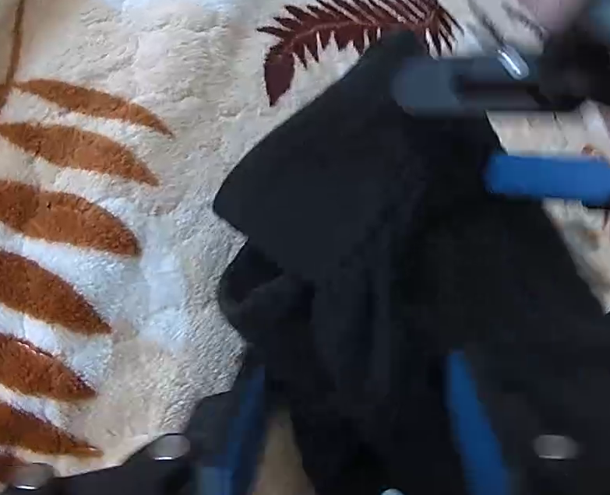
Query: Depth to the spot at (329, 229), please. Give it in cm. Leave out the unit.
Result: 12.6
Query: When you look at this picture and think about how far things are from the camera, which would you say is nearer, the spot at (54, 14) or the spot at (354, 11)?
Result: spot at (54, 14)
Query: Looking at this photo, would you say the spot at (68, 55) is nearer to the camera than the spot at (290, 110)?
Result: Yes
Query: How far is the spot at (206, 185) from where the picture was taken in cm? Leave out the unit.
Result: 13.4
Query: What's the range from the camera to the spot at (275, 322) in cm? Leave out the unit.
Result: 11.7
